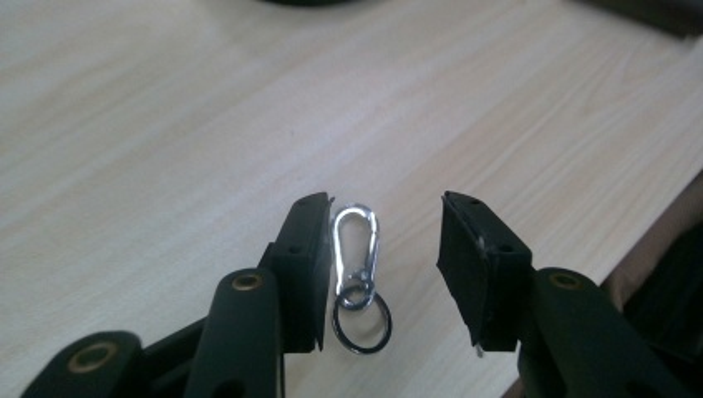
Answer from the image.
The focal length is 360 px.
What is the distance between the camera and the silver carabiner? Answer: I'd estimate 169 millimeters.
